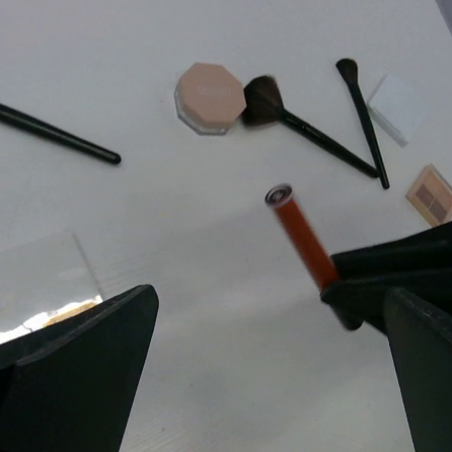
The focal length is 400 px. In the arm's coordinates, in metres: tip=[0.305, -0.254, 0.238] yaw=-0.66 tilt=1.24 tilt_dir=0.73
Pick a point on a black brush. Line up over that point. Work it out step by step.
Black brush: at (265, 106)
Spot straight below the gripper: (159, 339)
Gap right in the picture ~ 0.080 m
Gap up in the picture ~ 0.242 m
Picture right, in the arm's axes = (cos(yaw), sin(yaw)) = (cos(-0.66), sin(-0.66)) = (0.790, -0.613)
Picture up, in the arm's axes = (-sin(yaw), cos(yaw)) = (0.613, 0.790)
Move = gap right * picture right + gap up * picture up = 0.080 * (0.790, -0.613) + 0.242 * (0.613, 0.790) = (0.212, 0.142) m
New position = tip + move = (0.305, -0.254) + (0.212, 0.142) = (0.517, -0.112) m
Length of the move = sqrt(0.212**2 + 0.142**2) = 0.255 m
Lined up to begin with (within 0.02 m)? 0.255 >= 0.02, so no
